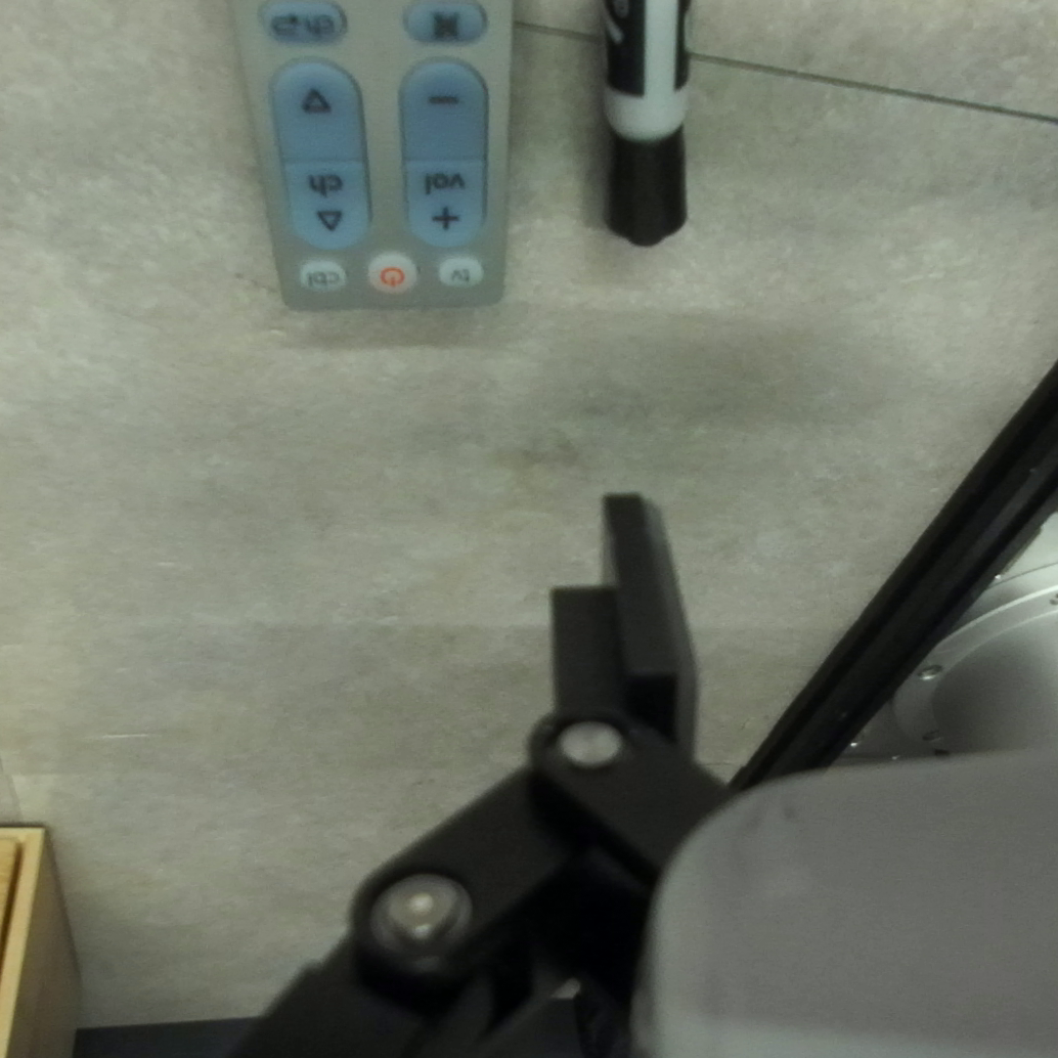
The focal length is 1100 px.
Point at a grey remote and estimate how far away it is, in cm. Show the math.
Position in the image: (383, 178)
Opposite edges: (255, 130), (508, 130)
Size in pixels = 508 - 255 = 253 px
True size: about 4.6 cm
Distance = focal length * true size / size in pixels = 1100 * 4.6 / 253 = 20.0 cm
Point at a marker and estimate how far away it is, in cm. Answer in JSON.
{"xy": [649, 119], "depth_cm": 21.3}
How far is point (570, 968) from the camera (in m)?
0.106
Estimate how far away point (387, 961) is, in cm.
9.2
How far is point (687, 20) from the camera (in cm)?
20.1
